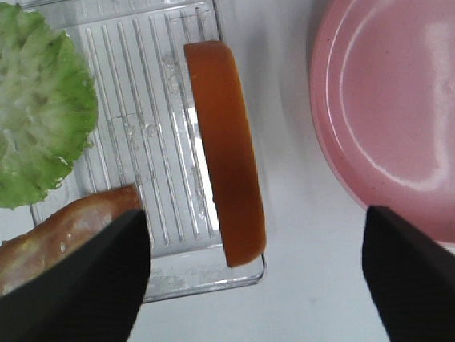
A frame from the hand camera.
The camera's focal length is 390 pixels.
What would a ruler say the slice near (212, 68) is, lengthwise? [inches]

Around 3.5 in long.

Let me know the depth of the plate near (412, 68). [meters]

Close to 0.273 m.

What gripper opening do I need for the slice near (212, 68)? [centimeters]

Maybe 1.8 cm.

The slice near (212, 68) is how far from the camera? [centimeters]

14.9 cm, roughly.

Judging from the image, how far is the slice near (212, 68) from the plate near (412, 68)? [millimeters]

Close to 177 mm.

